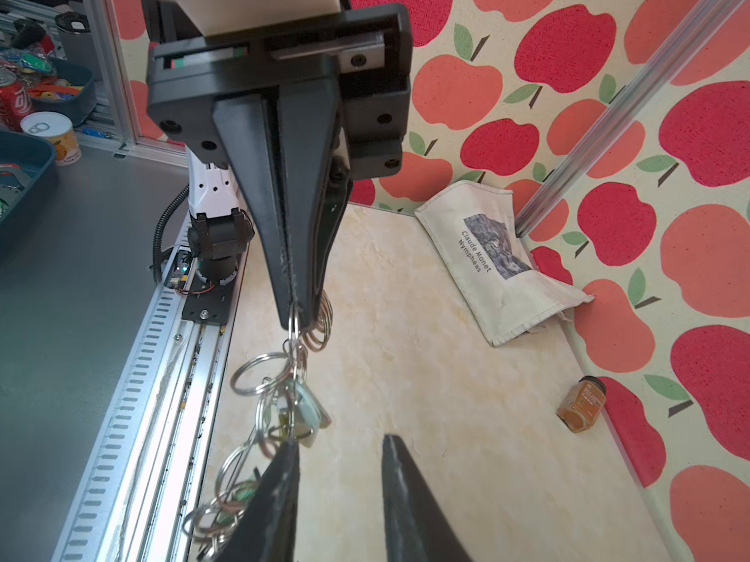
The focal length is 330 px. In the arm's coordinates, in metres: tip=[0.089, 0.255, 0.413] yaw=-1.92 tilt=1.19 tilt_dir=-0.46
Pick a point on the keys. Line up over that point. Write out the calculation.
Keys: pixel (308, 413)
Going straight down, the gripper lands at: (243, 543)
Offset right in the picture ≈ -0.002 m
Offset up in the picture ≈ 0.021 m
Picture right, in the arm's axes = (cos(yaw), sin(yaw)) = (cos(-1.92), sin(-1.92)) = (-0.342, -0.940)
Picture up, in the arm's axes = (-sin(yaw), cos(yaw)) = (0.940, -0.342)
Move = offset right × picture right + offset up × picture up = -0.002 × (-0.342, -0.940) + 0.021 × (0.940, -0.342) = (0.020, -0.005) m
Target = tip + move = (0.089, 0.255) + (0.020, -0.005) = (0.109, 0.250) m
Distance to move = √(0.020² + (-0.005)²) = 0.021 m
Lined up before moving (within 0.02 m)? 0.021 ≥ 0.02, so no
